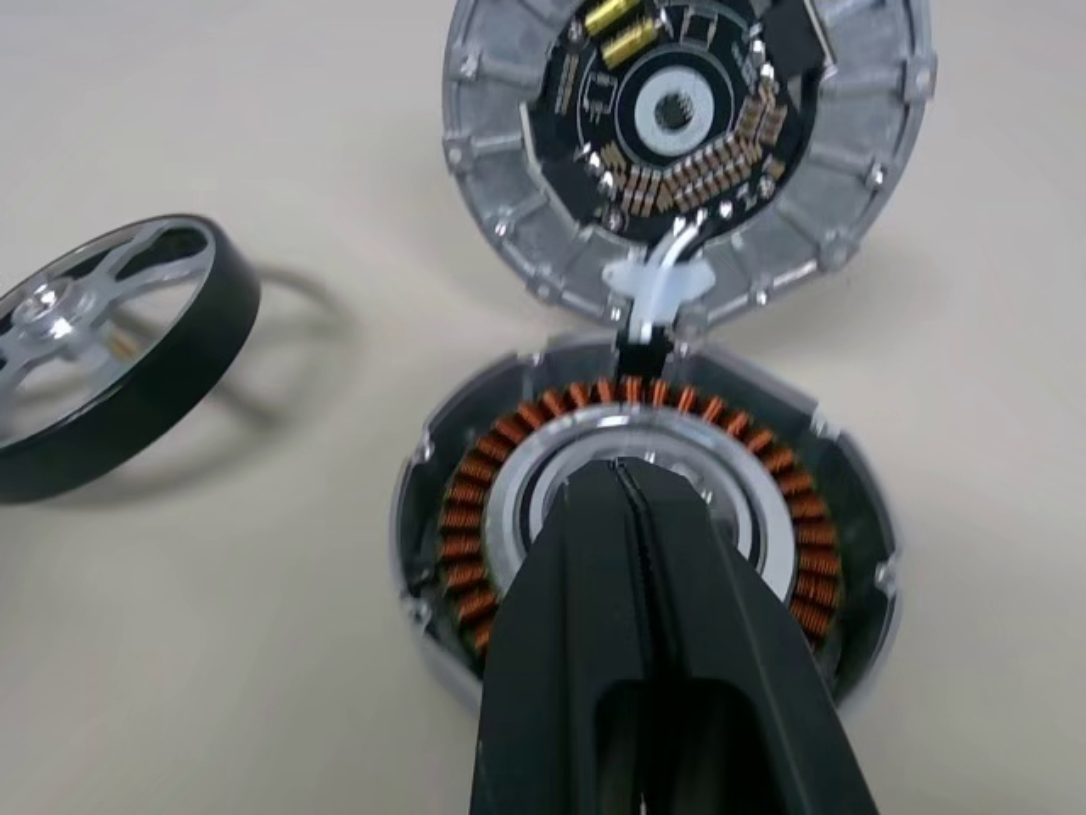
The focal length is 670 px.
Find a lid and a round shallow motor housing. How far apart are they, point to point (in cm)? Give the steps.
Lid: at (632, 140), depth ≈ 13.5 cm
Round shallow motor housing: at (786, 484), depth ≈ 13.3 cm
Offset in the image plane ≈ 7.6 cm
Depth offset = 13.5 − 13.3 = 0.2 cm
Straight-line distance = √(offset in the image plane² + depth offset²) = √(7.6² + 0.2²) = 7.6 cm
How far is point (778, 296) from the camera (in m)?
0.14
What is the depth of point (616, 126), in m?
0.13
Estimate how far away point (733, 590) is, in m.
0.07
